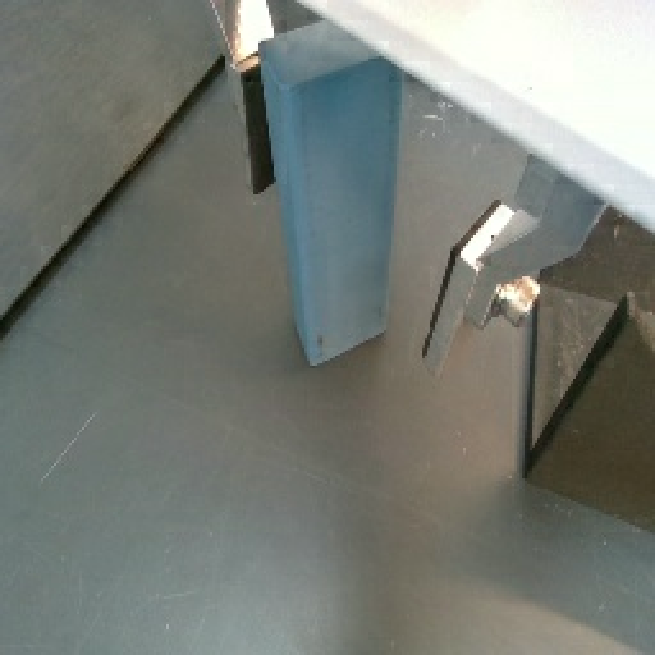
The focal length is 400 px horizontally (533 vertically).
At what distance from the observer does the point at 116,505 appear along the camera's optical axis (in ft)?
0.527

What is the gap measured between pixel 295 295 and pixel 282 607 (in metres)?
0.092

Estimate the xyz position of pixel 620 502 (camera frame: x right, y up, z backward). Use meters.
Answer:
(0.107, -0.046, -0.141)

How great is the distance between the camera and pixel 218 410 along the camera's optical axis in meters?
0.179

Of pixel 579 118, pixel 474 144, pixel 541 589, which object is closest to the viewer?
pixel 579 118

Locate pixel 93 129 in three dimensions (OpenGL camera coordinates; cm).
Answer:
(-14.1, 9.4, -24.8)

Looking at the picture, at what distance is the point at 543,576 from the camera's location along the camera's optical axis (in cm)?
13.9

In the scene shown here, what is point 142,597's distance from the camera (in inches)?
5.67

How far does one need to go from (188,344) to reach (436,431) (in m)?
0.120

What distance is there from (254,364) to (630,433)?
0.143 meters

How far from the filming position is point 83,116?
0.244 m

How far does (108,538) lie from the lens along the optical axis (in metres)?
0.155

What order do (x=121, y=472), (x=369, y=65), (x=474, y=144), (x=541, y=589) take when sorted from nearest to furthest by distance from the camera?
(x=369, y=65), (x=541, y=589), (x=121, y=472), (x=474, y=144)

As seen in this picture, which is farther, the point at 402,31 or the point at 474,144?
the point at 474,144

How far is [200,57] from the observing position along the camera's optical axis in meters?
0.311

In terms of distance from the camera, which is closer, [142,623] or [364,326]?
[142,623]

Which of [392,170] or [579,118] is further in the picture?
[392,170]

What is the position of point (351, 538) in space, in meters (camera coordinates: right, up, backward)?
(0.012, -0.058, -0.149)

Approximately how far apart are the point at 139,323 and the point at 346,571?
13.8 centimetres

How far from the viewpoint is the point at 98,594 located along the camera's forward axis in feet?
0.477

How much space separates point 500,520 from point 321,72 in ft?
0.434

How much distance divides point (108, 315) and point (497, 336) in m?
0.196

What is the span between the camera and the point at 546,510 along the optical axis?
0.492 ft
